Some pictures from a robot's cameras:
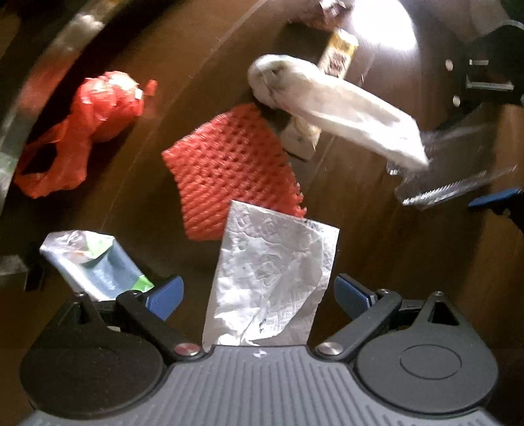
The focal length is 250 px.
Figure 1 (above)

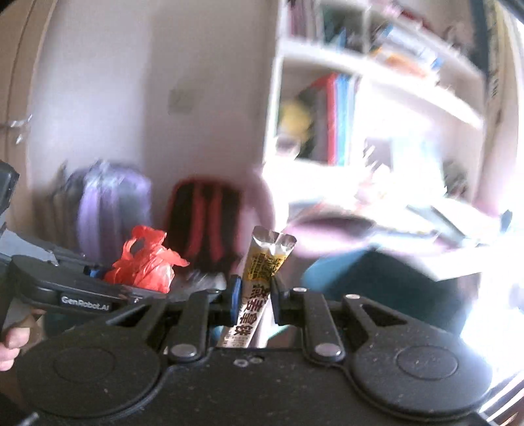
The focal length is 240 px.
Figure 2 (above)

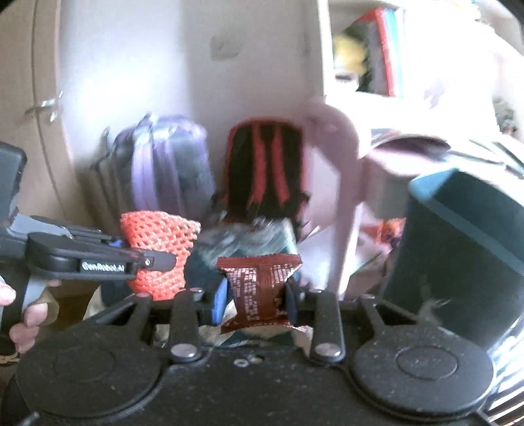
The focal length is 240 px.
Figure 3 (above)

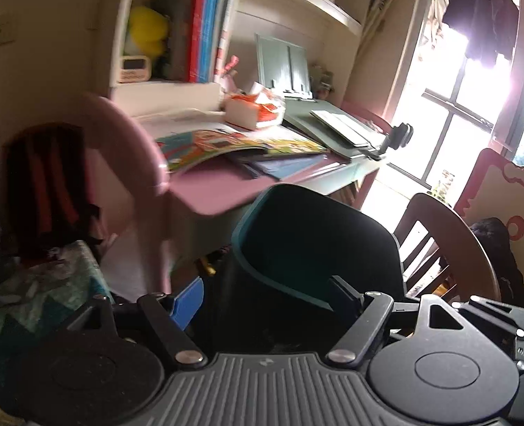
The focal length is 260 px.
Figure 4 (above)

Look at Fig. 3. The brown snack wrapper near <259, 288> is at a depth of 12cm.
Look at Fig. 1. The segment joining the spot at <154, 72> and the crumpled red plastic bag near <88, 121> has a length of 9cm.
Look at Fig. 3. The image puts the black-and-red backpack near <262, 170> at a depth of 79cm.
